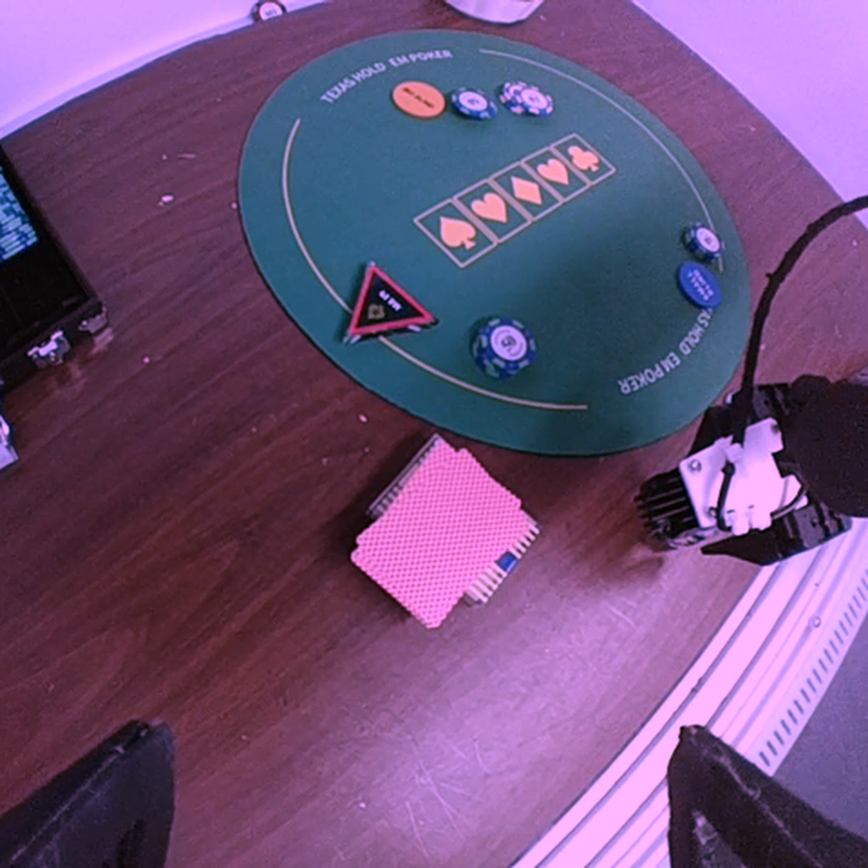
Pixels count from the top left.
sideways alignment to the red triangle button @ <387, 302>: 0.8 inches left
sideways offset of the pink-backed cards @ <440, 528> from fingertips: 0.6 inches right
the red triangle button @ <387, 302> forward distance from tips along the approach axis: 14.2 inches
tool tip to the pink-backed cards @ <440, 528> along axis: 9.4 inches
